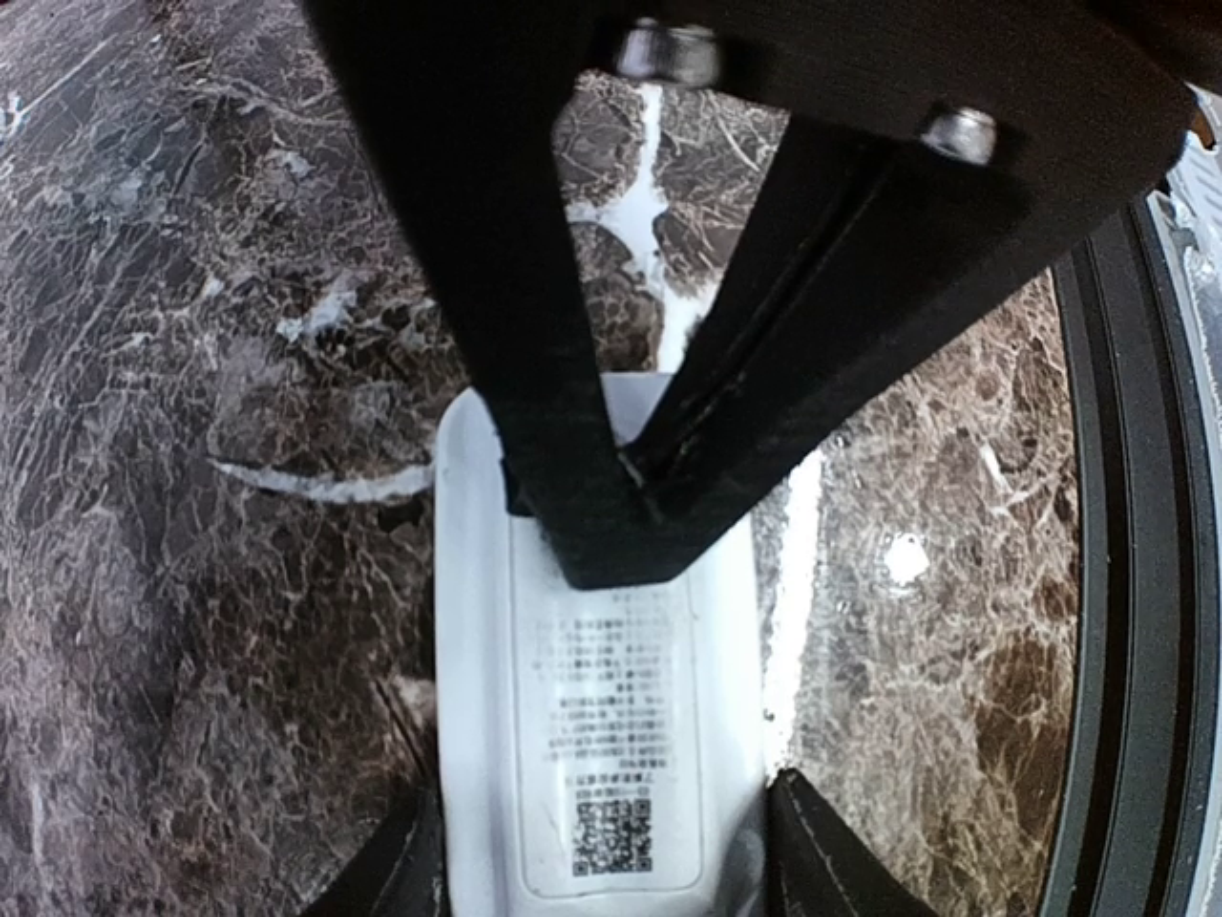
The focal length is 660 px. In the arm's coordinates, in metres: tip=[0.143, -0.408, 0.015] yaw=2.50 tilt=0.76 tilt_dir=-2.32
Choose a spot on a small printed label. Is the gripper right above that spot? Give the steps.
Small printed label: pixel (604, 677)
Spot straight below the gripper: (610, 808)
Error right in the image ≈ -0.002 m
Error up in the image ≈ 0.021 m
Image right, in the arm's axes = (cos(yaw), sin(yaw)) = (cos(2.50), sin(2.50)) = (-0.801, 0.598)
Image up, in the arm's axes = (-sin(yaw), cos(yaw)) = (-0.598, -0.801)
Move = error right × image right + error up × image up = -0.002 × (-0.801, 0.598) + 0.021 × (-0.598, -0.801) = (-0.011, -0.018) m
Target = tip + move = (0.143, -0.408) + (-0.011, -0.018) = (0.132, -0.426) m
Distance to move = √((-0.011)² + (-0.018)²) = 0.021 m
Lined up (within 0.02 m)? 0.021 ≥ 0.02, so no
